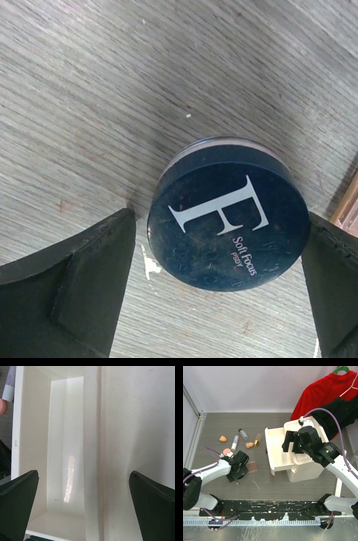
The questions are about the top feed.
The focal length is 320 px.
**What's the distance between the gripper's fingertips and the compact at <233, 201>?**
My estimate: 3.5 centimetres.

